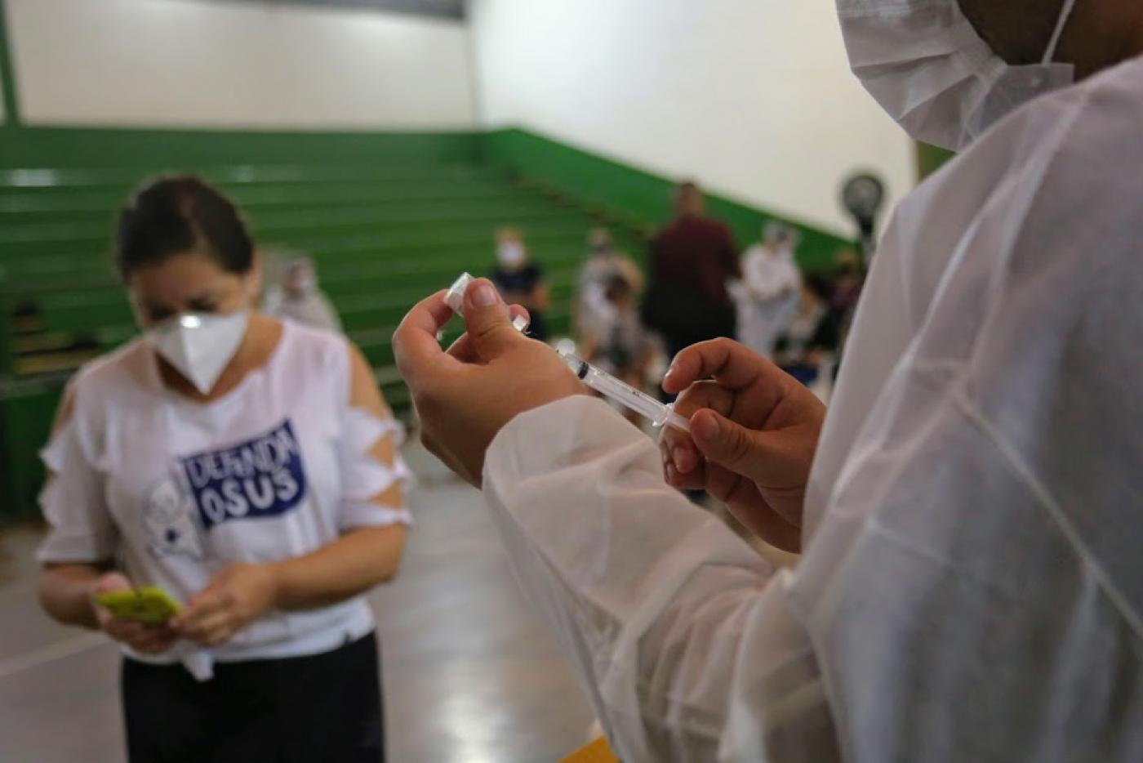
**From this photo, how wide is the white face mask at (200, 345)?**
0.5 ft

